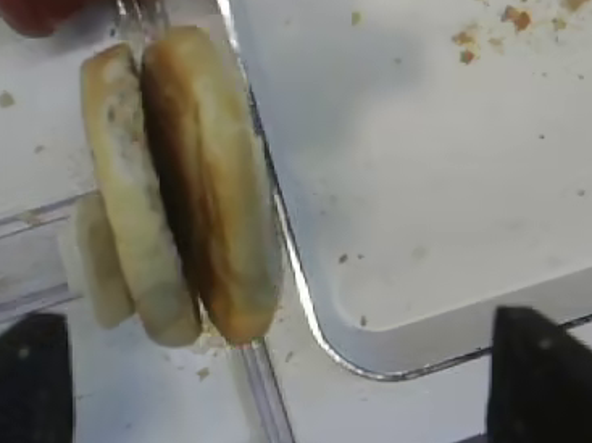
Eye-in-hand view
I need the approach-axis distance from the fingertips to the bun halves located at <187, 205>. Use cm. about 9.0 centimetres
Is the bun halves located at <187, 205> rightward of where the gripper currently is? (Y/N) N
